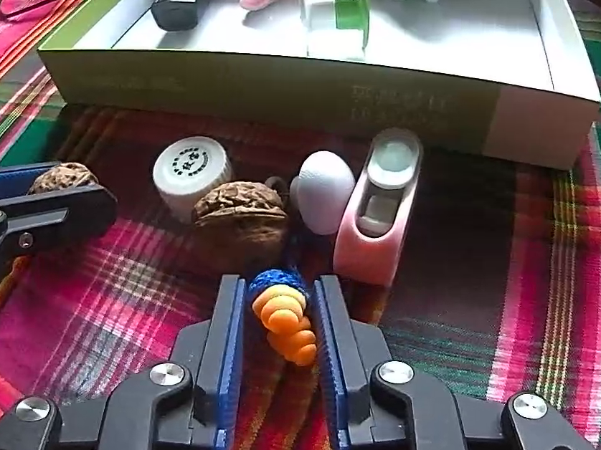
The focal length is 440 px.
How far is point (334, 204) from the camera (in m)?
0.13
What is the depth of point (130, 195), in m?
0.17
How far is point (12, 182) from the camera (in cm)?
14.8
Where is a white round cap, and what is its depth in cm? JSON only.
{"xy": [191, 168], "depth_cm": 14.6}
